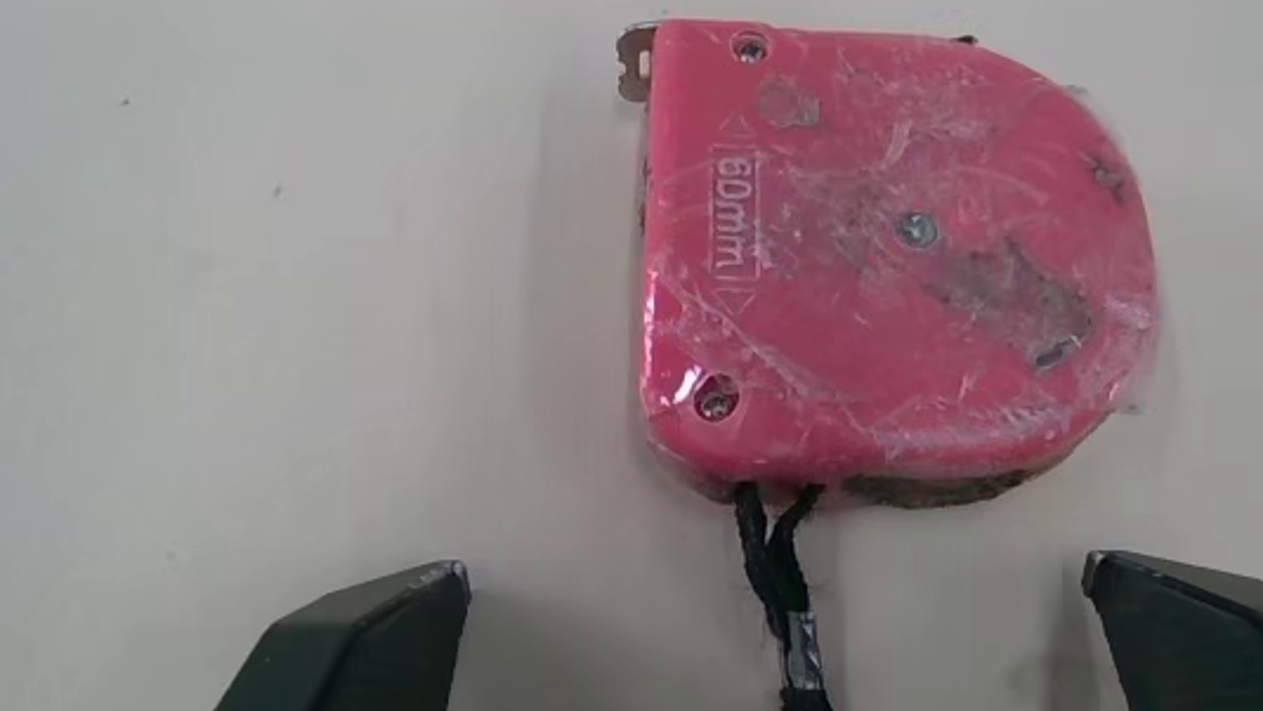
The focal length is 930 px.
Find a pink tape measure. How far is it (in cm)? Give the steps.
Pixel: (895, 263)
Edges: (643, 262), (1153, 262)
Size in pixels = 1153 - 643 = 510 px
True size ≈ 5.8 cm
Depth = focal length * true size / size in pixels = 930 * 5.8 / 510 = 10.6 cm
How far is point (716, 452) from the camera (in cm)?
9.6
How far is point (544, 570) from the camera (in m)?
0.11
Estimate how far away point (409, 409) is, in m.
0.11
